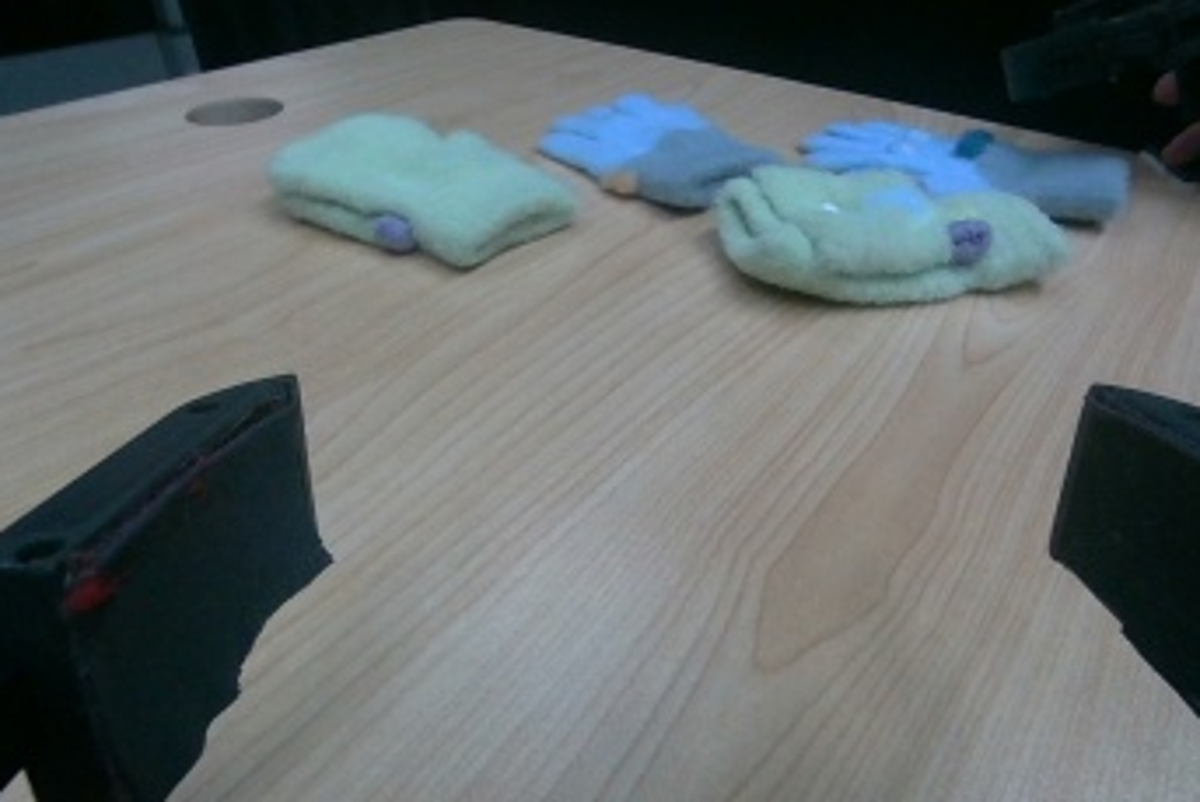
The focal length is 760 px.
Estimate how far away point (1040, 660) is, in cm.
14.7
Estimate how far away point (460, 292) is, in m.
0.256
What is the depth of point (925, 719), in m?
0.136
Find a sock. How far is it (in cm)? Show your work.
Position in the image: (1068, 180)
Edge pixels: (811, 138), (1124, 192)
Span in pixels = sqrt((1124 - 811)^2 + (192 - 138)^2) = 318 px
Actual span ≈ 13.3 cm
Distance = focal length * actual span / span in pixels = 760 * 13.3 / 318 = 31.8 cm
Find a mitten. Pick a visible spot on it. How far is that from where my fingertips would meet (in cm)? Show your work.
Where the fingertips would meet: pixel (676, 432), depth ≈ 11.4 cm
Mitten: pixel (404, 187), depth ≈ 28.1 cm
Forward = object depth - fingertip depth = 28.1 - 11.4 = 16.7 cm
Right of the fingertips ≈ -8.7 cm
Down from the fingertips ≈ -8.0 cm
Distance = sqrt(forward^2 + right^2 + down^2) = sqrt(16.7^2 + (-8.7)^2 + (-8.0)^2) = 20.5 cm
